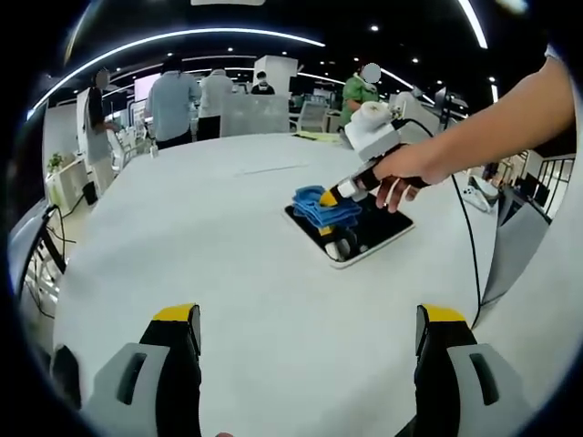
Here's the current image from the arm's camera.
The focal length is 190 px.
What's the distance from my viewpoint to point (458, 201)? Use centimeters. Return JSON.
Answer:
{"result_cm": 53.3}
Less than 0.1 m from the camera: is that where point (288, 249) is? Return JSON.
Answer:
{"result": false}
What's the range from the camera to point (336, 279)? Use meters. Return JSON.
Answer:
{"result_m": 0.237}
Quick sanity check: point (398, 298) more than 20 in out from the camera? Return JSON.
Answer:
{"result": false}
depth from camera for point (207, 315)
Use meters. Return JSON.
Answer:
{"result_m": 0.175}
